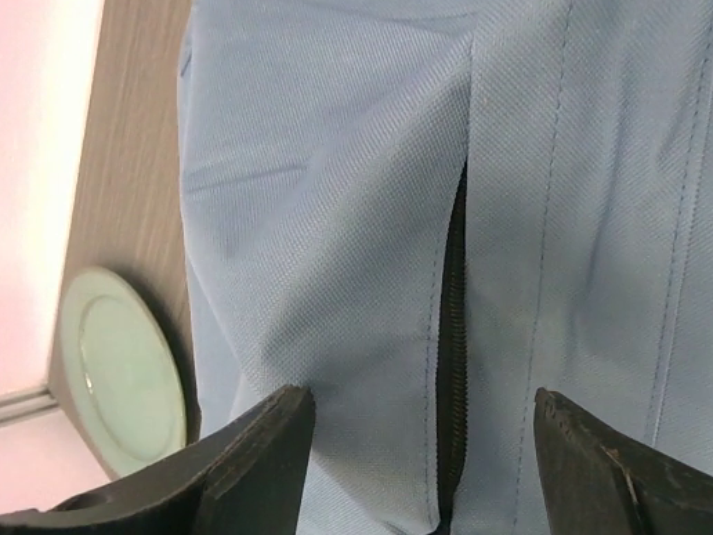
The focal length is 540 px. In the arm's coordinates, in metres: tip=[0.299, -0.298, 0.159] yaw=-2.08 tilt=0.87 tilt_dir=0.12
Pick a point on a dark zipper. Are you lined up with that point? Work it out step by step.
Dark zipper: pixel (453, 331)
Where the gripper would land, going straight down: (449, 384)
Error right in the image ≈ -0.006 m
Error up in the image ≈ 0.014 m
Image right, in the arm's axes = (cos(yaw), sin(yaw)) = (cos(-2.08), sin(-2.08)) = (-0.487, -0.873)
Image up, in the arm's axes = (-sin(yaw), cos(yaw)) = (0.873, -0.487)
Move = error right · image right + error up · image up = -0.006 · (-0.487, -0.873) + 0.014 · (0.873, -0.487) = (0.015, -0.002) m
Target = tip + move = (0.299, -0.298) + (0.015, -0.002) = (0.314, -0.300) m
Distance to move = √(0.015² + (-0.002)²) = 0.015 m
Lined up (within 0.02 m)? 0.015 < 0.02, so yes
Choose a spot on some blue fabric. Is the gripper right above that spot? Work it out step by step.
Blue fabric: pixel (669, 151)
Where the gripper would land, going straight down: (449, 384)
Error right in the image ≈ 0.050 m
Error up in the image ≈ 0.067 m
Image right, in the arm's axes = (cos(yaw), sin(yaw)) = (cos(-2.08), sin(-2.08)) = (-0.487, -0.873)
Image up, in the arm's axes = (-sin(yaw), cos(yaw)) = (0.873, -0.487)
Move = error right · image right + error up · image up = 0.050 · (-0.487, -0.873) + 0.067 · (0.873, -0.487) = (0.034, -0.076) m
Target = tip + move = (0.299, -0.298) + (0.034, -0.076) = (0.333, -0.374) m
Distance to move = √(0.034² + (-0.076)²) = 0.083 m
Lined up (within 0.02 m)? 0.083 ≥ 0.02, so no
